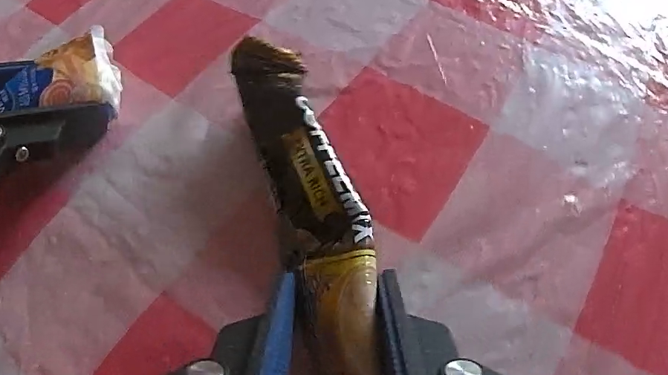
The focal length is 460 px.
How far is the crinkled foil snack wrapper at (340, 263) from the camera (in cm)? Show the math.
True span ≈ 2.1 cm
Edge pixels: (298, 275), (375, 255)
Span in pixels = √((375 − 298)² + (275 − 255)²) = 80 px
Depth = focal length × true span / span in pixels = 460 × 2.1 / 80 = 12.1 cm
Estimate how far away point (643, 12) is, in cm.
20.8
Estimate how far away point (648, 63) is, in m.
0.185
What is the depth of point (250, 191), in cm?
15.1
